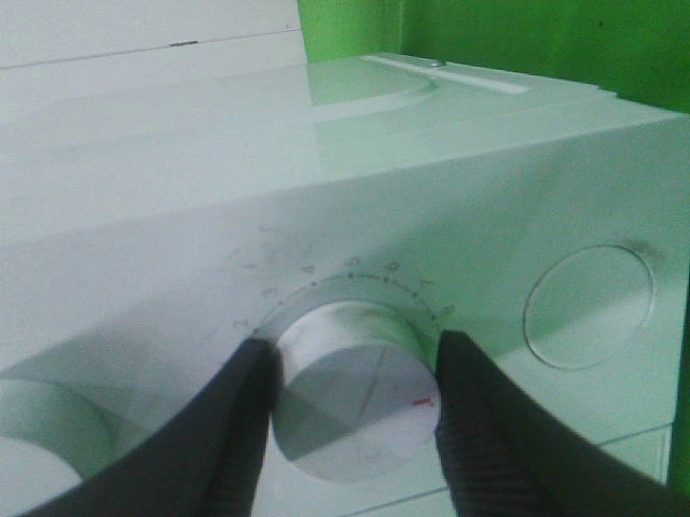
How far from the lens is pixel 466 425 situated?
91 mm

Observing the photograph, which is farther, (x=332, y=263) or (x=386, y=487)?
(x=386, y=487)

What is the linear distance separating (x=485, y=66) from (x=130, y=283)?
0.652 ft

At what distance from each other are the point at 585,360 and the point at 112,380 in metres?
0.114

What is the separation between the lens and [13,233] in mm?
109

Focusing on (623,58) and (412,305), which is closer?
(412,305)

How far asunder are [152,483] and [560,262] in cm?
9.9

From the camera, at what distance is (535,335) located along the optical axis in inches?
5.26

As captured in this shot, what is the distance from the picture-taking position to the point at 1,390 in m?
0.108

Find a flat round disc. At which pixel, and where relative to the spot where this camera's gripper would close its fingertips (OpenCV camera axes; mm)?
[588, 306], offset (59, -15, 13)

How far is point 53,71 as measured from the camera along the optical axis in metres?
0.745

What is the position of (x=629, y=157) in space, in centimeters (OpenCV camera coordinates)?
(6.4, -1.8, 12.2)

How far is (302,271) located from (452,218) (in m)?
0.035

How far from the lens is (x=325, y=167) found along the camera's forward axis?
121mm

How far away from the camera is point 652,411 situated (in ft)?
0.490

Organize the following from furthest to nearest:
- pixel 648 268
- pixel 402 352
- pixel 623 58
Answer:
pixel 623 58 → pixel 648 268 → pixel 402 352

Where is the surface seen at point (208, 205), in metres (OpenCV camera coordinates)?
(-0.028, -0.007, 0.110)

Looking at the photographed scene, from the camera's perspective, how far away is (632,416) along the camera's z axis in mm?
148
